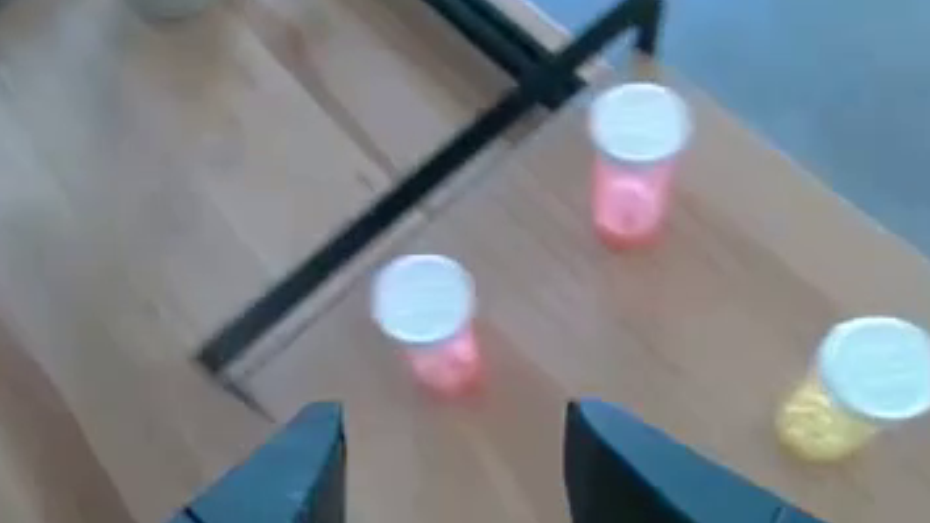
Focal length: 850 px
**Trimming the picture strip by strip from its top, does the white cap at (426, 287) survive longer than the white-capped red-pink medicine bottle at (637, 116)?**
Yes.

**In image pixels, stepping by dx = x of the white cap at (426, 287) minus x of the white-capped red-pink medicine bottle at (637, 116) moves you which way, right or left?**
Left.

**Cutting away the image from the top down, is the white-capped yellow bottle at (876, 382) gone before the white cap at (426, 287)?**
No.

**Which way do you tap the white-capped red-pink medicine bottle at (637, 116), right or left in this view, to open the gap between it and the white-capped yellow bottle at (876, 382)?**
Left.

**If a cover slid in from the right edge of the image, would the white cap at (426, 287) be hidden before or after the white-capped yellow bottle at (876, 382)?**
After.

